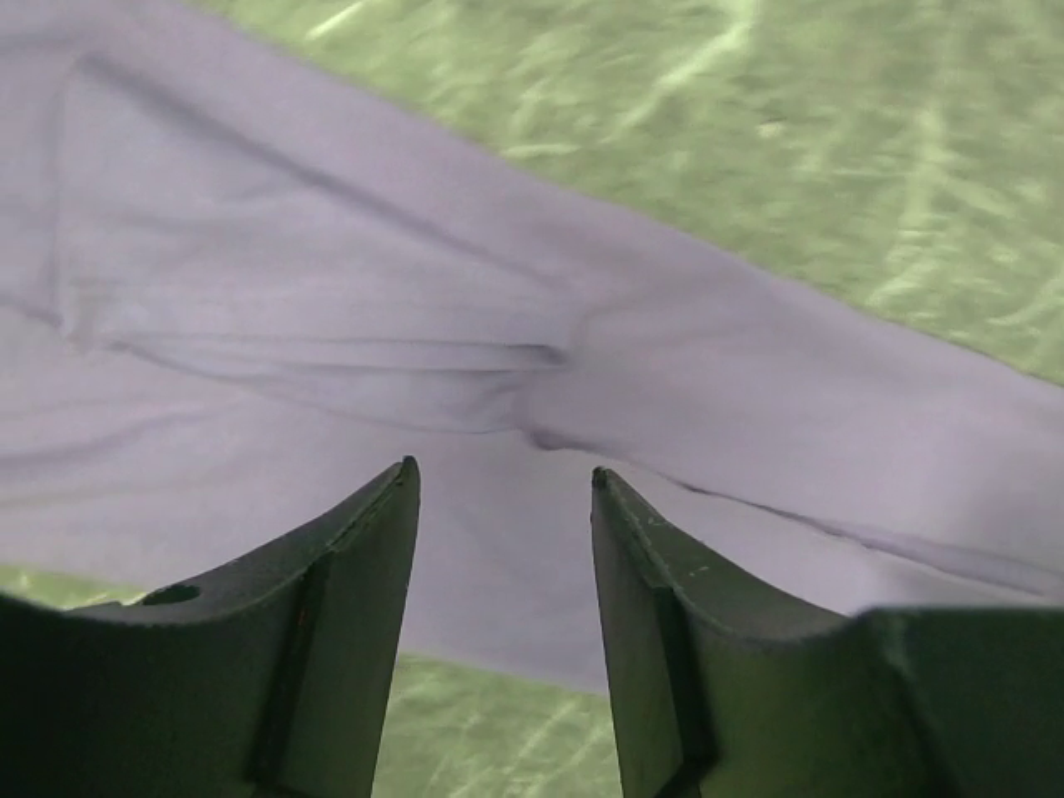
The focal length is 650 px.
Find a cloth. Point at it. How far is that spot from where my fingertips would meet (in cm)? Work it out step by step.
Where the fingertips would meet: at (503, 480), depth ≈ 14.9 cm
Cloth: at (275, 290), depth ≈ 25.6 cm
Ahead = object depth − fingertip depth = 25.6 − 14.9 = 10.7 cm
Right of the fingertips ≈ -9.5 cm
Down from the fingertips ≈ -6.2 cm
Total distance = √(ahead² + right² + down²) = √(10.7² + (-9.5)² + (-6.2)²) = 15.6 cm
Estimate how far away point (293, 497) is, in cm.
27.7
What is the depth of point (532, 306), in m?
0.283
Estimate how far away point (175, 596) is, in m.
0.075
